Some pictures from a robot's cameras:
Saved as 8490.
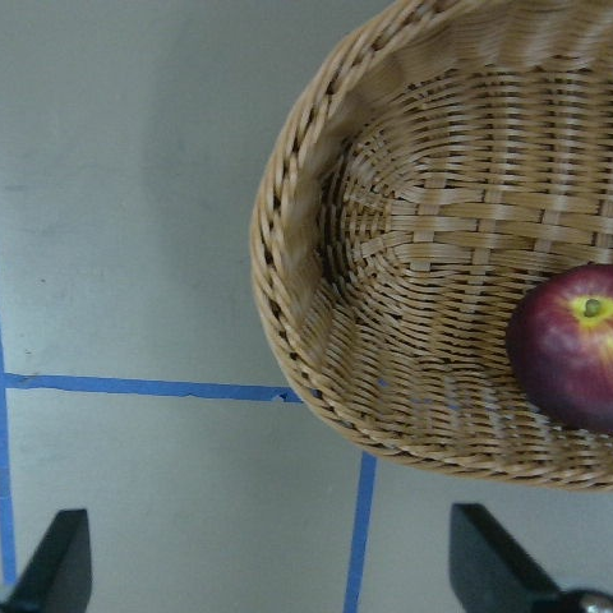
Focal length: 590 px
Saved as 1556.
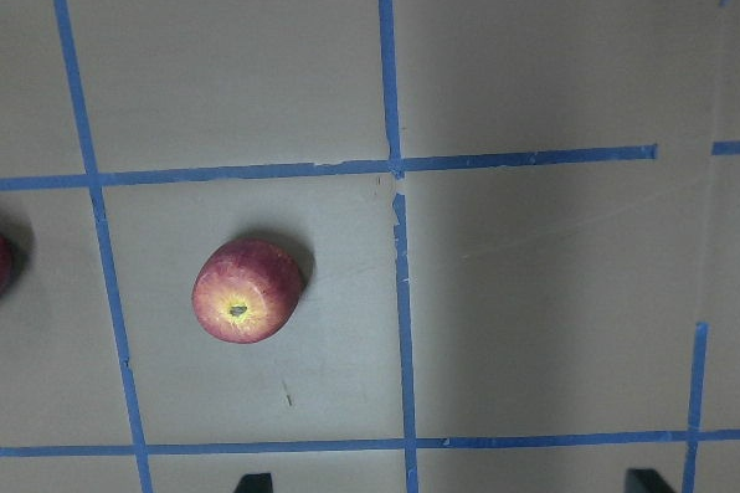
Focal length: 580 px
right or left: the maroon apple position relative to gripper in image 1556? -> left
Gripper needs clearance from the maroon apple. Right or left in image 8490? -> left
